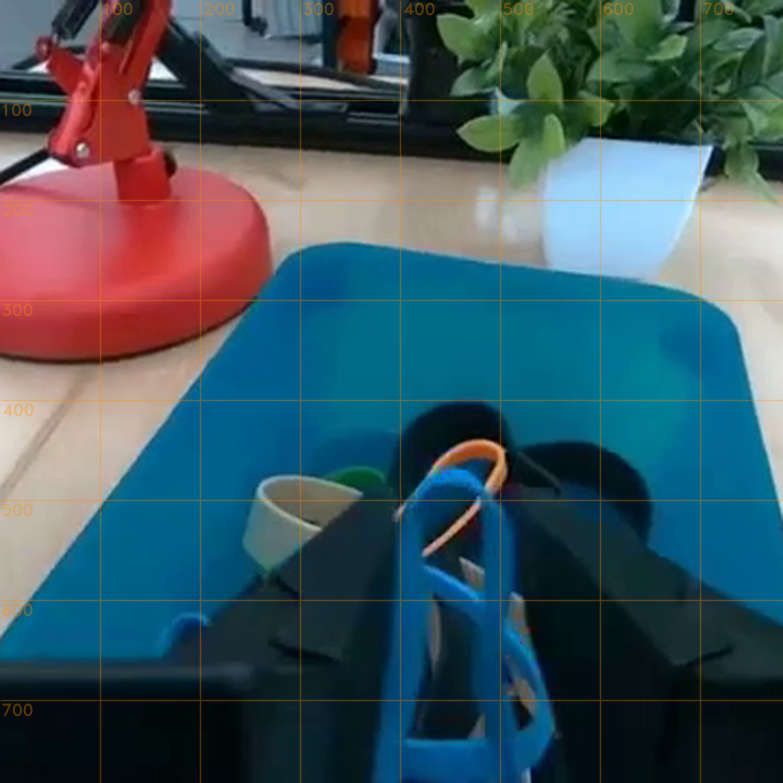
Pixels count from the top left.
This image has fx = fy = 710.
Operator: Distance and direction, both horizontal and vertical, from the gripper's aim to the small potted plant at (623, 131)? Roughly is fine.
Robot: right 3 inches and up 2 inches
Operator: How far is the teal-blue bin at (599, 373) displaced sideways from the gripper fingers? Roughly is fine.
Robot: right 2 inches
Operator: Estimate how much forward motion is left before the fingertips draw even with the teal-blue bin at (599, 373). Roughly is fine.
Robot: roughly 5 inches
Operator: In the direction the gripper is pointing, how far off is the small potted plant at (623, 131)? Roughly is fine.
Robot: roughly 8 inches
